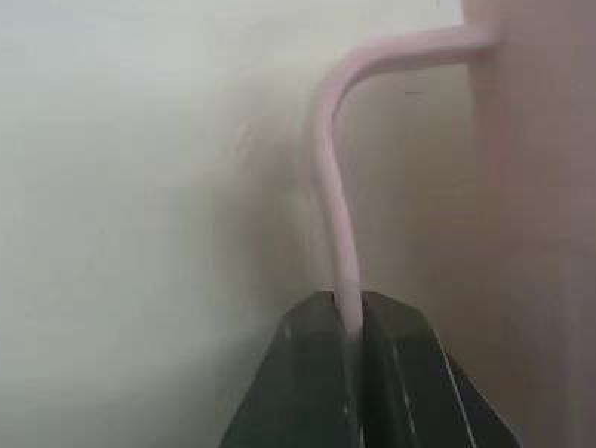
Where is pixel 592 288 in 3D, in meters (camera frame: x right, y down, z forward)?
(0.038, 0.008, 0.074)

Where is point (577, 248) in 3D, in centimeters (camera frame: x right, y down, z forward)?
(3.6, 0.3, 7.5)

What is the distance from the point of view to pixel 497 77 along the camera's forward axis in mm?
84

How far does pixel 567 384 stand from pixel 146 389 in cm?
6.7

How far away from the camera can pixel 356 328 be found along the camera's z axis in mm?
79

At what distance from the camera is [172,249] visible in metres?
0.105

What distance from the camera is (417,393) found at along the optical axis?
66 millimetres

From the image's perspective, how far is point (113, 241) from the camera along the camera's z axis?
0.103 m

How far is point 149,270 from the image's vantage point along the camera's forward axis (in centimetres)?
10.3

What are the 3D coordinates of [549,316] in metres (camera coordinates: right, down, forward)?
(0.035, 0.013, 0.080)

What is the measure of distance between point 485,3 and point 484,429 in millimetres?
59

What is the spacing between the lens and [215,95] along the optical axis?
0.112 meters

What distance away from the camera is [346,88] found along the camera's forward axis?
0.294ft

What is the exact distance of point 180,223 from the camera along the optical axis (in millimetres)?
106
